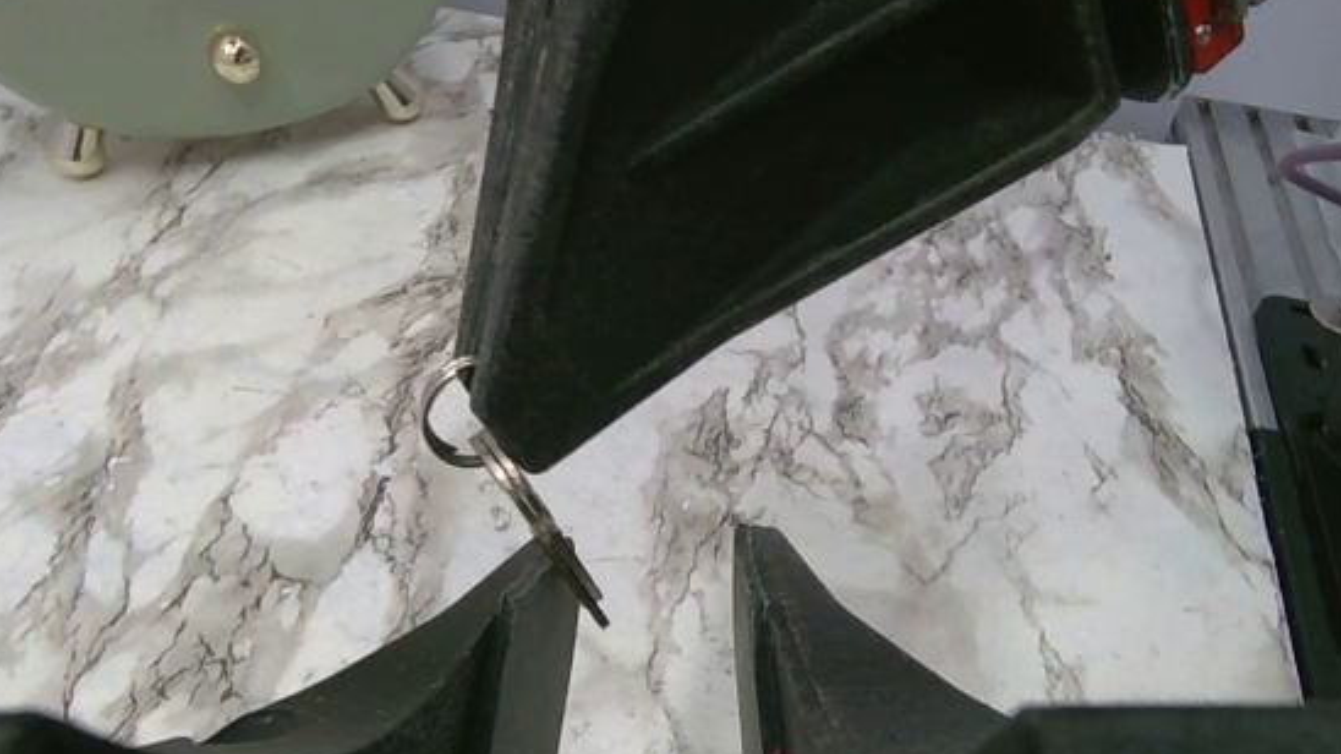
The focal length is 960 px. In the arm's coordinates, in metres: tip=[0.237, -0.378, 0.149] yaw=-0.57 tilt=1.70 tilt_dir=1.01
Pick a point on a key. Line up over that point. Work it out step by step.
Key: at (549, 544)
Where the gripper would land: (652, 548)
Offset right in the image ≈ -0.014 m
Offset up in the image ≈ -0.011 m
Image right, in the arm's axes = (cos(yaw), sin(yaw)) = (cos(-0.57), sin(-0.57)) = (0.842, -0.540)
Image up, in the arm's axes = (-sin(yaw), cos(yaw)) = (0.540, 0.842)
Move = offset right * image right + offset up * image up = -0.014 * (0.842, -0.540) + (-0.011) * (0.540, 0.842) = (-0.018, -0.002) m
Target = tip + move = (0.237, -0.378) + (-0.018, -0.002) = (0.219, -0.380) m
Distance to move = sqrt((-0.018)^2 + (-0.002)^2) = 0.018 m
Lined up to begin with (within 0.02 m)? 0.018 < 0.02, so yes
